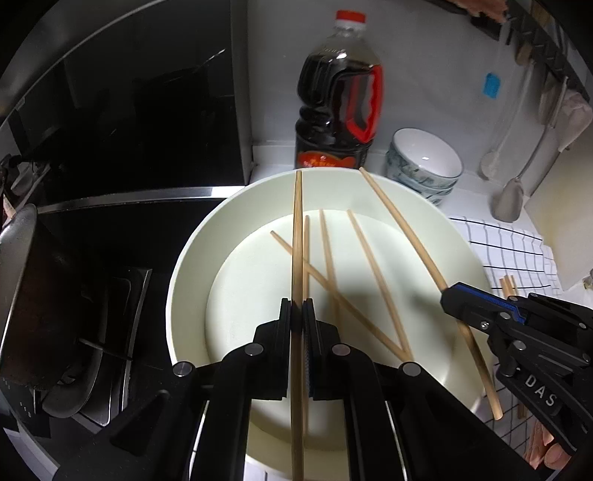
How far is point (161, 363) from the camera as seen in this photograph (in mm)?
183

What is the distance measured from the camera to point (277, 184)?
23.7 cm

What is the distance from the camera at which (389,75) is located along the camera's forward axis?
0.252 meters

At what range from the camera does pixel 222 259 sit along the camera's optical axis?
0.744ft

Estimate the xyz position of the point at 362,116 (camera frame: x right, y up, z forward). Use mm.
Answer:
(74, 141, 225)

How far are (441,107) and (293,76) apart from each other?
0.243 metres

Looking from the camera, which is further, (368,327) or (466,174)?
(466,174)

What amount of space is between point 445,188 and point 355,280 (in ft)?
0.626

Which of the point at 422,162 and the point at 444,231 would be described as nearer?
the point at 444,231

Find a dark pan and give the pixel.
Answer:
[35,304]

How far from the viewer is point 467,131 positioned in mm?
299

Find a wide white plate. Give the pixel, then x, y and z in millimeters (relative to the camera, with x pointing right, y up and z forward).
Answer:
(192, 252), at (-88, -10, 179)

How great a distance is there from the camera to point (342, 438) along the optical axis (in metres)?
0.134

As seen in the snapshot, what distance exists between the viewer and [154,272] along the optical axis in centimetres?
24.7

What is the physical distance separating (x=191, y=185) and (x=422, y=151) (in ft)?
1.189

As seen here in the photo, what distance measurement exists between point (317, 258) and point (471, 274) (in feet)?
0.563

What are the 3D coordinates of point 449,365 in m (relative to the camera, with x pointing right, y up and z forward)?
(0.159, -0.127, 0.171)

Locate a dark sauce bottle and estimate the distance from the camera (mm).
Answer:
(337, 111), 219 mm

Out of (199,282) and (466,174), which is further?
(466,174)

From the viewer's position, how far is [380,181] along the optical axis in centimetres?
24.3
